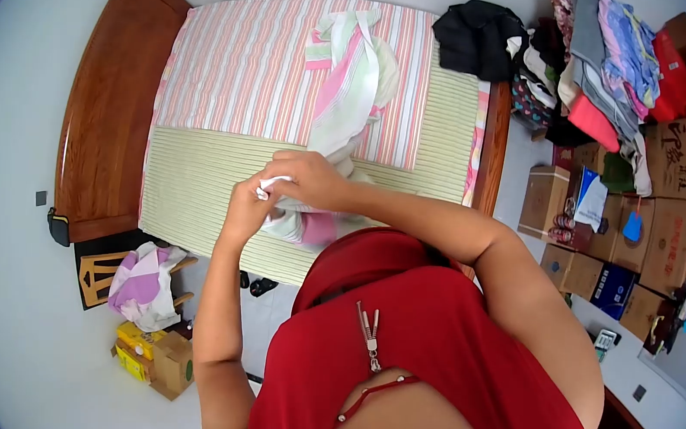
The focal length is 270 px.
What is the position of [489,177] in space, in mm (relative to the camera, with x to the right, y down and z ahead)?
(712, -176, 1142)

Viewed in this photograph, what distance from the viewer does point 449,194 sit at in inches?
51.86

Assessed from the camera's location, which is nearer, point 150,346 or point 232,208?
point 232,208

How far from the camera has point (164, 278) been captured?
1.416 meters

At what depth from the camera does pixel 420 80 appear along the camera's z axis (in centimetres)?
124.0

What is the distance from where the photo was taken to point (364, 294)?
30.0cm

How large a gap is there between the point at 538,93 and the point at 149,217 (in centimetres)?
233.0

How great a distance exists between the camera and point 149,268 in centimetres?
136.5

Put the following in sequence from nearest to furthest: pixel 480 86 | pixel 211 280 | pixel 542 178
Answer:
pixel 211 280 → pixel 480 86 → pixel 542 178

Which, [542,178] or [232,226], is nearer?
[232,226]

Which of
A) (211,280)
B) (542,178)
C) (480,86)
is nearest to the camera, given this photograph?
(211,280)

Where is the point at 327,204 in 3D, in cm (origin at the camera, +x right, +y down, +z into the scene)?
(-2.0, -1.4, 34.8)

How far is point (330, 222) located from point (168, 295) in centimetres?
144.9

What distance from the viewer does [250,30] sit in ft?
4.230

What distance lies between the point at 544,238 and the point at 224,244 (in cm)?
166.7

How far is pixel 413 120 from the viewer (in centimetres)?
127.4

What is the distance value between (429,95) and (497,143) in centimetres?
43.8

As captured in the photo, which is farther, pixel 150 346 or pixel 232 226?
pixel 150 346

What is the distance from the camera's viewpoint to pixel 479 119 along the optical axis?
1.229 m

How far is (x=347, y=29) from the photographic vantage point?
1194mm

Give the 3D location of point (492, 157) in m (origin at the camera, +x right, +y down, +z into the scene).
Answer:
(0.731, -0.279, 1.136)

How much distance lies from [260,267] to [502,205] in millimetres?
1720

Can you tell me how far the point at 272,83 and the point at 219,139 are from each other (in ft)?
1.449
